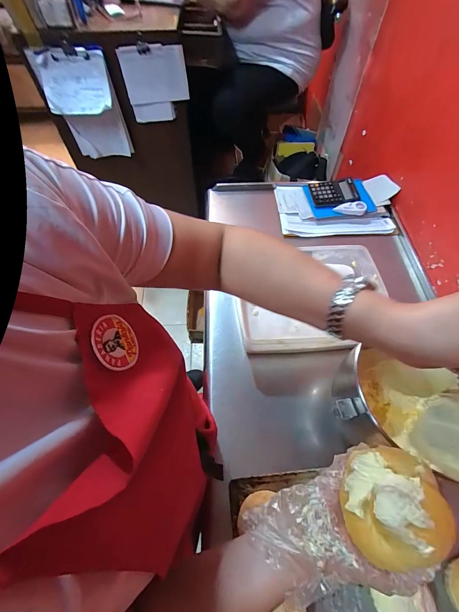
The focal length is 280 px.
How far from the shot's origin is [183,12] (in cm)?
114.5

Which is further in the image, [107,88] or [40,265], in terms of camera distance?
[107,88]

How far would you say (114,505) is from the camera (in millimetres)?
193

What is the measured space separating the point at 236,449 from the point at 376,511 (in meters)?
0.393

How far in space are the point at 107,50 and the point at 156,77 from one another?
0.560 ft

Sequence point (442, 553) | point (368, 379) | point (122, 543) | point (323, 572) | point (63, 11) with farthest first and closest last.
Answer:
point (63, 11), point (368, 379), point (323, 572), point (442, 553), point (122, 543)

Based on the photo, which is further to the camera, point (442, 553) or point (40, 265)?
point (442, 553)

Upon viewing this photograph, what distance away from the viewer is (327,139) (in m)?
1.341

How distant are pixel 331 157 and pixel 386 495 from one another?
1.489 meters

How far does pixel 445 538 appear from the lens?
8.93 inches

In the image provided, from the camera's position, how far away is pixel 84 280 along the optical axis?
23.0 centimetres

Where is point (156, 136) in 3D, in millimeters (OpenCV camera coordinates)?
(-297, -692, 1139)

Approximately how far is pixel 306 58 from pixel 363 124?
0.398 m

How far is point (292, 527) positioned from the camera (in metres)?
0.284

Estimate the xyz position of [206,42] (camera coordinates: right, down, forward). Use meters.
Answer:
(-0.085, -0.979, 1.036)

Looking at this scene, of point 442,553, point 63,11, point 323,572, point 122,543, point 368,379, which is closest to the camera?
point 122,543

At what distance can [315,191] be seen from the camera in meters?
0.894

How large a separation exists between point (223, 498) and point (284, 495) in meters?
0.280

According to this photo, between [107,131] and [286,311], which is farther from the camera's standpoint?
[107,131]

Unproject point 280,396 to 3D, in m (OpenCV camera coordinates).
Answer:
(0.111, 0.198, 0.612)

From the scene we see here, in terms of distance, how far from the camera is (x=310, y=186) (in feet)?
2.998

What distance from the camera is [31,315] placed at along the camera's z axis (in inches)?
7.63

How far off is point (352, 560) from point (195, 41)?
57.04 inches
